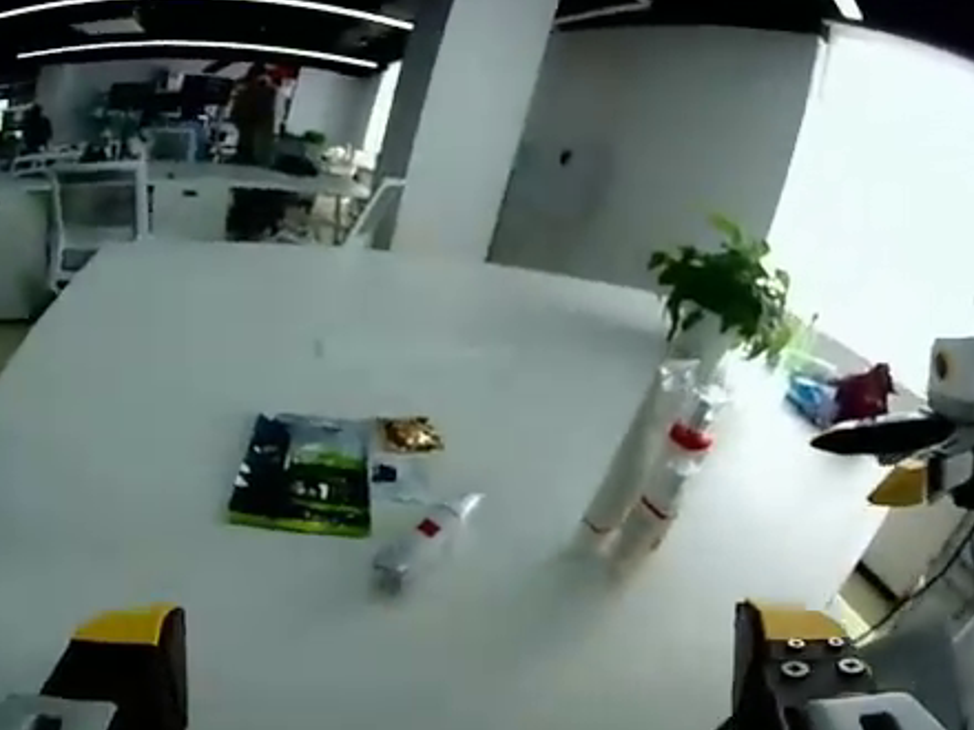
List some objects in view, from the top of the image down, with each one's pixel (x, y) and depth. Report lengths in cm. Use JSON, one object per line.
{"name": "white chair", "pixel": [386, 197], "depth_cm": 189.0}
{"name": "white chair", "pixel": [96, 204], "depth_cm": 130.2}
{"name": "green potted plant", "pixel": [727, 297], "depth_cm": 90.7}
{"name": "blue plastic packet", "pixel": [809, 397], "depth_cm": 93.6}
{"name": "clear plastic tube", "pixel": [426, 545], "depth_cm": 32.5}

